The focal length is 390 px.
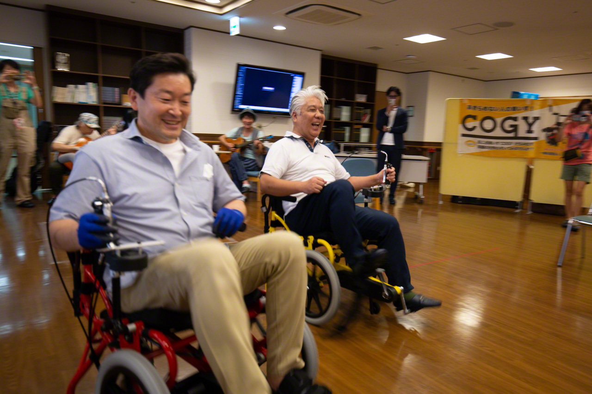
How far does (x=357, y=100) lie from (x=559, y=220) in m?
5.07

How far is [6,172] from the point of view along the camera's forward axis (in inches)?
184

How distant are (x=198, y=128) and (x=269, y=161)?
4.63 m

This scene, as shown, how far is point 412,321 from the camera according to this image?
80.2 inches

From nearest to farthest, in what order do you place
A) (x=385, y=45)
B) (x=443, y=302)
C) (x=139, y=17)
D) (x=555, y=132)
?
(x=443, y=302) → (x=555, y=132) → (x=139, y=17) → (x=385, y=45)

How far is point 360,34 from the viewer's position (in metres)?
6.40

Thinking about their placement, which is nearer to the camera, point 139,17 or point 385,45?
point 139,17

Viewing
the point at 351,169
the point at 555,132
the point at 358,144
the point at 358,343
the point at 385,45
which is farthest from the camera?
the point at 358,144

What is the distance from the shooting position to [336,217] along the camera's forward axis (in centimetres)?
187

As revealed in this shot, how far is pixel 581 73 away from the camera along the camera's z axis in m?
9.15

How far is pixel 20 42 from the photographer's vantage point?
5371mm

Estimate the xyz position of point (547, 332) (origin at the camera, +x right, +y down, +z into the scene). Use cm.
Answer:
(126, 68, 196)

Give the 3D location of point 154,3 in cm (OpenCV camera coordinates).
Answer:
(-183, -251, 507)

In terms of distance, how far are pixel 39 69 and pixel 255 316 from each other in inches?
232

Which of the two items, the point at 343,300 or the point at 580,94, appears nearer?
the point at 343,300

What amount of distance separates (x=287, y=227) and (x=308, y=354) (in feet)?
3.08

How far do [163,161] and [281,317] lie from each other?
59cm

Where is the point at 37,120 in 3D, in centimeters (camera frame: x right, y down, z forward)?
(-368, -109, 558)

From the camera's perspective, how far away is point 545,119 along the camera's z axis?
5.01m

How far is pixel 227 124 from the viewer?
263 inches

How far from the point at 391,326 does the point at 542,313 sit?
0.91 m

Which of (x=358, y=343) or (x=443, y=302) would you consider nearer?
(x=358, y=343)

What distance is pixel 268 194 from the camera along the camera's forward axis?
6.80ft
